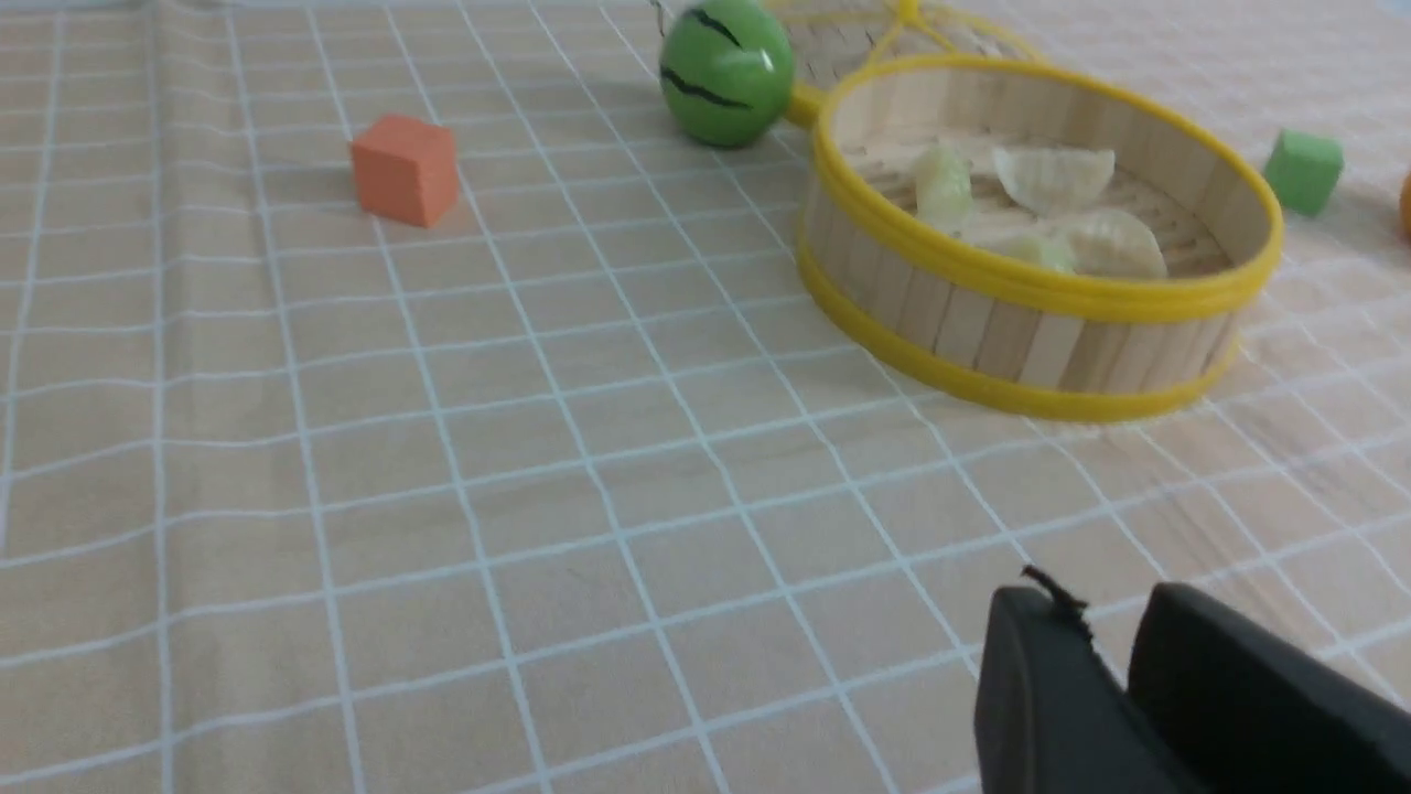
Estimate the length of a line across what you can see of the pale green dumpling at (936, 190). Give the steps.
True span ≈ 2.5 cm
Endpoints: (916, 192), (970, 187)
Span in the image = √((970 - 916)² + (192 - 187)²) = 54 px
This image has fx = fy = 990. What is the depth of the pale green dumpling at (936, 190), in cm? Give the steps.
Distance from the camera = focal length · true span / span in the image = 990 · 2.5 / 54 = 45.8 cm
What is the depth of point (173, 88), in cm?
54.6
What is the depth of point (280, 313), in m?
0.419
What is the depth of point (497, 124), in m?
0.568
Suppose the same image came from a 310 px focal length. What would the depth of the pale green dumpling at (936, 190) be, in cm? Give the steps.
Distance from the camera = focal length · true span / span in the image = 310 · 2.5 / 54 = 14.4 cm
